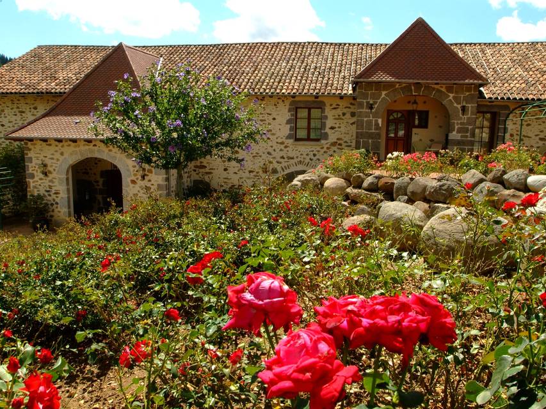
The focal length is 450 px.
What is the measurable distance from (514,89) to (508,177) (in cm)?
781

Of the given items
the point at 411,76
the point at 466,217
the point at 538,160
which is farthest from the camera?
the point at 411,76

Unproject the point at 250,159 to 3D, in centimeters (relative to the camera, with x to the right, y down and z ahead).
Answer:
(-75, -151, 1523)

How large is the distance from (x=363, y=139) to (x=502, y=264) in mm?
11209

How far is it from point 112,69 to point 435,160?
10076 mm

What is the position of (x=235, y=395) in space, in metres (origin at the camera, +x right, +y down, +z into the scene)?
(-0.22, 1.10, 2.61)

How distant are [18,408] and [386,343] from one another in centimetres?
131

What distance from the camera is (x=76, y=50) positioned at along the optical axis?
717 inches

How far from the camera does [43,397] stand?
1.57 m

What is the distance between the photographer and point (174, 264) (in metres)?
3.58

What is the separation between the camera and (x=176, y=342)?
108 inches

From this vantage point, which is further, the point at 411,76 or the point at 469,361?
the point at 411,76

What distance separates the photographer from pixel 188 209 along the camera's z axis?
26.4ft

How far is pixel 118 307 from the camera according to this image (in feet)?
12.1

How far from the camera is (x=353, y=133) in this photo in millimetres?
14632

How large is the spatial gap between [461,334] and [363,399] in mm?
690

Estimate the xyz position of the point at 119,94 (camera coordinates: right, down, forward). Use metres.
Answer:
(-3.43, -2.45, 10.20)

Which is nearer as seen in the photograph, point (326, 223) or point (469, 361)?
point (469, 361)

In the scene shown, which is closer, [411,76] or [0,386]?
[0,386]

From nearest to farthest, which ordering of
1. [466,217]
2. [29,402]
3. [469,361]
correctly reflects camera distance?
1. [29,402]
2. [469,361]
3. [466,217]

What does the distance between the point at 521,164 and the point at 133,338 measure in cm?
810

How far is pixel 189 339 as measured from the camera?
103 inches

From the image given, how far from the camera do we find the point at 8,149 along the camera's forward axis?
1553cm
